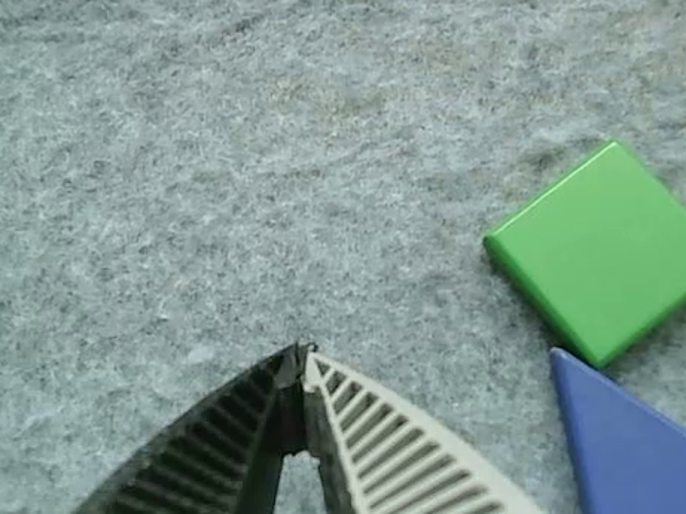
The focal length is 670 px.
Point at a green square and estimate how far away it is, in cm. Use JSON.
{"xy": [607, 252], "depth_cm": 13.5}
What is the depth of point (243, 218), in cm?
16.1
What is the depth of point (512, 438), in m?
0.14
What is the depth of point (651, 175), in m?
0.14
